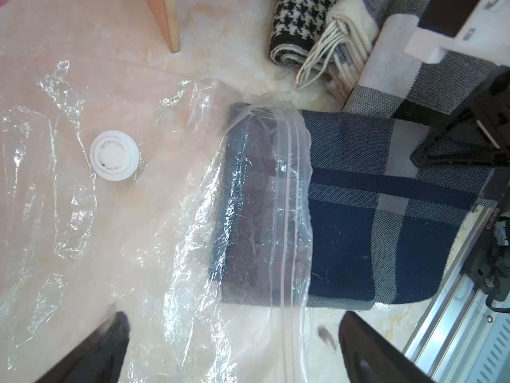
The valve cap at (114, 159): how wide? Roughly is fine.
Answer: 6 cm
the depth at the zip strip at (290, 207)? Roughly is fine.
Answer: 19 cm
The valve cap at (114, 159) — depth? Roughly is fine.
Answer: 27 cm
